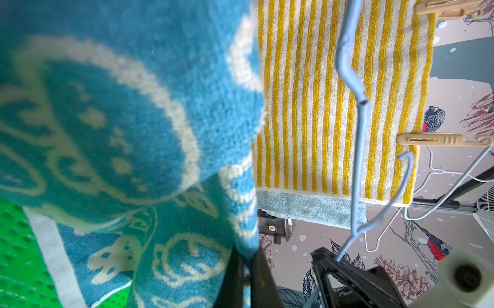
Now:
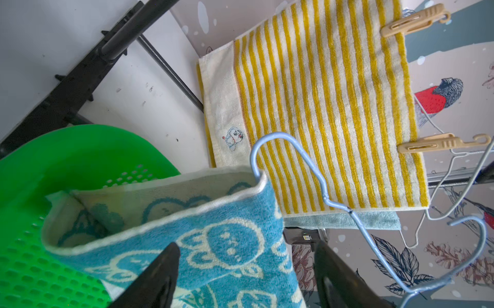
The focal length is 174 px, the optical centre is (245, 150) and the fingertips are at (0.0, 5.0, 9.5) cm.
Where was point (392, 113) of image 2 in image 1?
[403, 97]
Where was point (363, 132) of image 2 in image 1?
[368, 113]
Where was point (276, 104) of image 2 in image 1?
[285, 63]
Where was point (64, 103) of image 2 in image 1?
out of view
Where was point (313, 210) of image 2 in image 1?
[294, 188]
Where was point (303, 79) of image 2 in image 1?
[321, 40]
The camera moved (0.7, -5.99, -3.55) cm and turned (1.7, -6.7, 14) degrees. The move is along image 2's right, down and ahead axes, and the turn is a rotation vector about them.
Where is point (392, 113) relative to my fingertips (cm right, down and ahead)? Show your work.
Same point in image 1: (403, 97)
Lens distortion: small
Corrected for the turn = (403, 97) rotated by (-1.7, 6.7, -14) degrees = (422, 54)
Shift in y = 54 - 113 = -59 px
Pixels from centre = 54 - 150 = -96 px
Depth = (focal length × move down - pixels from centre × move ahead) / shift = (174 × (-5.99) - (-96) × (-3.55)) / (-59) = (-1042.26 - 340.8) / (-59) = -1383.06 / (-59) = 23.4 cm
Right of the camera ≈ 19.7 cm
Down from the camera ≈ -4.7 cm
From the fingertips = (right, down, depth) - fingertips = (19.7, -4.7, 23.4) - (0.0, 5.0, 9.5) = (19.7, -9.7, 13.9) cm
Is that point where the fingertips would close? no
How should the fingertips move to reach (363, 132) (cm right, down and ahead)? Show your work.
Same point in image 1: (368, 113)
Lens distortion: small
Corrected for the turn = (368, 113) rotated by (-1.7, 6.7, -14) degrees = (386, 82)
Shift in y = 82 - 132 = -50 px
Pixels from centre = 82 - 150 = -68 px
Depth = (focal length × move down - pixels from centre × move ahead) / shift = (174 × (-5.99) - (-68) × (-3.55)) / (-50) = (-1042.26 - 241.4) / (-50) = -1283.66 / (-50) = 25.7 cm
Right of the camera ≈ 17.4 cm
Down from the camera ≈ -2.5 cm
From the fingertips = (right, down, depth) - fingertips = (17.4, -2.5, 25.7) - (0.0, 5.0, 9.5) = (17.4, -7.5, 16.2) cm
Is that point where the fingertips would close? no
